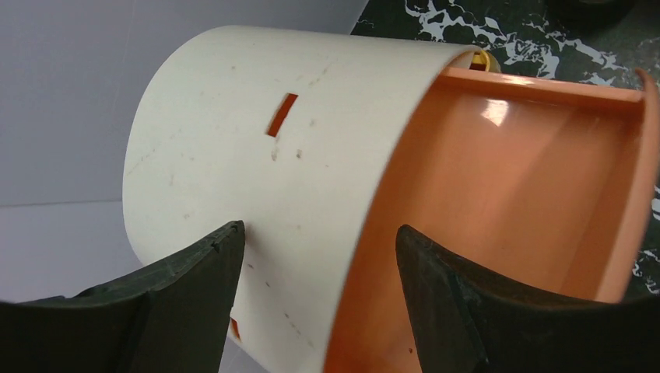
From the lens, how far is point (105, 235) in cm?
30.7

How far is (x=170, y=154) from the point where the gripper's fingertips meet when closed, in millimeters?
86

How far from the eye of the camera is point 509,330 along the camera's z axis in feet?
0.197

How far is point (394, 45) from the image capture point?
149 mm

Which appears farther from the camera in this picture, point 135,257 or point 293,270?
point 135,257

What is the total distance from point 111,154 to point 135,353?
303 mm

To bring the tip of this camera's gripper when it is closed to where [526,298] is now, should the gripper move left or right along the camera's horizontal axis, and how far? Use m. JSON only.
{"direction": "right", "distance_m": 0.045}

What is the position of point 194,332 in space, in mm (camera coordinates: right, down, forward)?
(-37, 41, 96)

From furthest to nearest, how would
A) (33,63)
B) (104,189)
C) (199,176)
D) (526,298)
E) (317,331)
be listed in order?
(104,189)
(33,63)
(199,176)
(317,331)
(526,298)

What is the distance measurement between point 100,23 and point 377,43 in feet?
0.728

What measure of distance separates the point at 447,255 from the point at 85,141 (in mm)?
316

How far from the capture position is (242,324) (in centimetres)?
15.9

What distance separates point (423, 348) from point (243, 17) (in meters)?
0.317

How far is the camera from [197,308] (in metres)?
0.097

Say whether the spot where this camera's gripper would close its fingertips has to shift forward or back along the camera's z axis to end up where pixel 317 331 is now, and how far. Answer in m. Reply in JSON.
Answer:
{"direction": "back", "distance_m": 0.023}

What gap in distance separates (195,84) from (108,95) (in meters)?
0.161

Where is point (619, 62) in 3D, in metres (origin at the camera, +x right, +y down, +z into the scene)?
(0.234, -0.101, 0.262)

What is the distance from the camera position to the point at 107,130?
298 mm

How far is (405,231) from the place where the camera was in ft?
0.445

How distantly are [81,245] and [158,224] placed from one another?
16.6 cm

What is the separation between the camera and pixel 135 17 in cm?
26.1

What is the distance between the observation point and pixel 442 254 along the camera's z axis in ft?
0.344

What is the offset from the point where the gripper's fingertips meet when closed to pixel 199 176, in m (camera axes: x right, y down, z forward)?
(-0.057, -0.024, 0.010)

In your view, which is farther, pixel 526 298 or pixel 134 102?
pixel 134 102

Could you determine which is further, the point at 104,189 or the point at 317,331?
the point at 104,189

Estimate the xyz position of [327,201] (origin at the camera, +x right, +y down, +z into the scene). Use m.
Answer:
(0.001, 0.004, 0.124)

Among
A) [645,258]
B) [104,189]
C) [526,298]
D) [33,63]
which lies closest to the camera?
[526,298]
